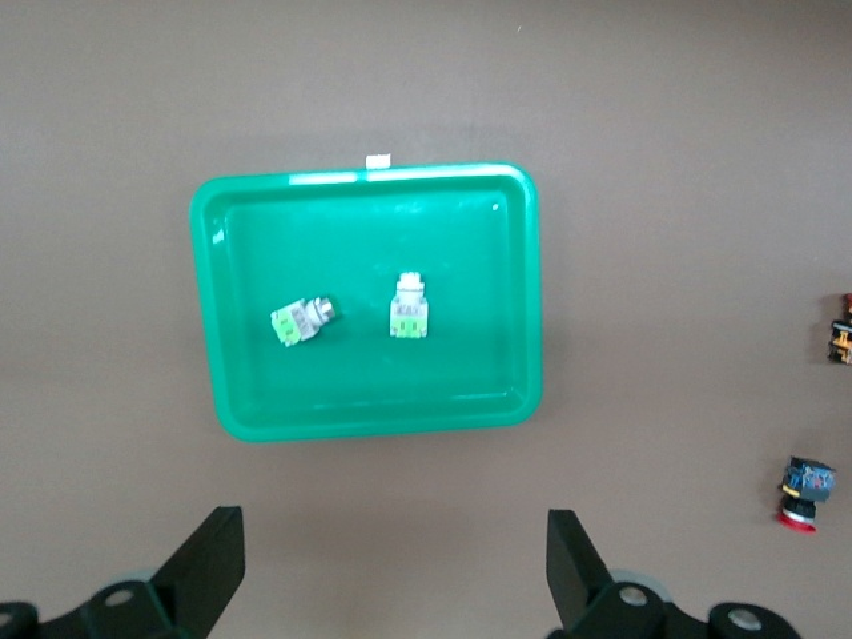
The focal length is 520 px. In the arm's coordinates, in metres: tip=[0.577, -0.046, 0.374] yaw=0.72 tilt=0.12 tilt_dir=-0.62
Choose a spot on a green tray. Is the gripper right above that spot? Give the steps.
Green tray: at (374, 420)
Spot straight below the gripper: (409, 317)
Offset right in the image ≈ -0.040 m
Offset up in the image ≈ -0.107 m
Image right, in the arm's axes = (cos(yaw), sin(yaw)) = (cos(0.72), sin(0.72)) = (0.752, 0.659)
Image up, in the arm's axes = (-sin(yaw), cos(yaw)) = (-0.659, 0.752)
Move = offset right × image right + offset up × image up = -0.040 × (0.752, 0.659) + (-0.107) × (-0.659, 0.752) = (0.040, -0.107) m
Target = tip + move = (0.577, -0.046) + (0.040, -0.107) = (0.617, -0.153) m
Distance to move = √(0.040² + (-0.107)²) = 0.114 m
Lined up (within 0.02 m)? 0.114 ≥ 0.02, so no
